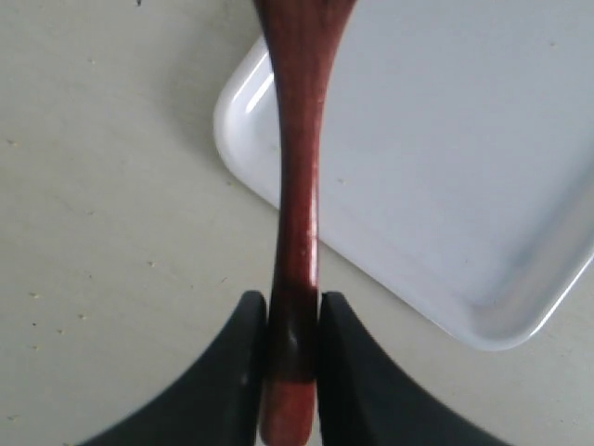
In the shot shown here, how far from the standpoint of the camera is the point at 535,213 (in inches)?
9.44

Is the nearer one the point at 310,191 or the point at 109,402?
the point at 310,191

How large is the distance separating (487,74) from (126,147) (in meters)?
0.181

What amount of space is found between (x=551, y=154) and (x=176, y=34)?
0.196m

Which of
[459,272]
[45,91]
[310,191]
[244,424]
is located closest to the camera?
[244,424]

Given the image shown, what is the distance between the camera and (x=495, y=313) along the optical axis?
242mm

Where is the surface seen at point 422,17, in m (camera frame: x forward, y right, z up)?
(0.225, 0.062, 0.091)

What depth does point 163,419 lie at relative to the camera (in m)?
0.065

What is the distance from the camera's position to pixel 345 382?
0.256ft

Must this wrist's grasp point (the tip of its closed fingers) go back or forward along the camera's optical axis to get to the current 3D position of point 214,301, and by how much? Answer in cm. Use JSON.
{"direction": "forward", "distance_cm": 10.9}

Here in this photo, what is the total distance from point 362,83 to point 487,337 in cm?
14.4

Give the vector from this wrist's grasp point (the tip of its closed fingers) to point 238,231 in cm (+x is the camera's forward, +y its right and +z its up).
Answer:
(10.7, -2.7, 1.8)

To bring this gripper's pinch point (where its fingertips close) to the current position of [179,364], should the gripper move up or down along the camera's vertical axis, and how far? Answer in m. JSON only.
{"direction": "down", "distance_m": 0.049}

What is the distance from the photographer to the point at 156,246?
0.735 feet

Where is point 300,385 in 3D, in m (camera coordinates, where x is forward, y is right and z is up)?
(0.103, 0.001, -0.041)

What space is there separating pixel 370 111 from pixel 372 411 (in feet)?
0.583

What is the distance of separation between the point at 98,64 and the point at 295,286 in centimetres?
16.6

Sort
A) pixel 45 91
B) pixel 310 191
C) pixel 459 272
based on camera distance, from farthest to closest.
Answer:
pixel 459 272
pixel 45 91
pixel 310 191

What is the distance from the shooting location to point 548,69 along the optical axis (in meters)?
0.233

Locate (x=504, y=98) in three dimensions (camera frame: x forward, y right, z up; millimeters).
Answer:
(232, 105, 53)

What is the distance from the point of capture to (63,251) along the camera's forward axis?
0.220 metres

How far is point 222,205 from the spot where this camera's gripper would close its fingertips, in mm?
115

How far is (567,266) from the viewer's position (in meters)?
0.239

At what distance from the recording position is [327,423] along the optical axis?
0.098 meters

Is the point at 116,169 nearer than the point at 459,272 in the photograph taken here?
Yes

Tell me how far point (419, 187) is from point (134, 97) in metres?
0.146

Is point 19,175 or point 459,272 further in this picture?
point 459,272
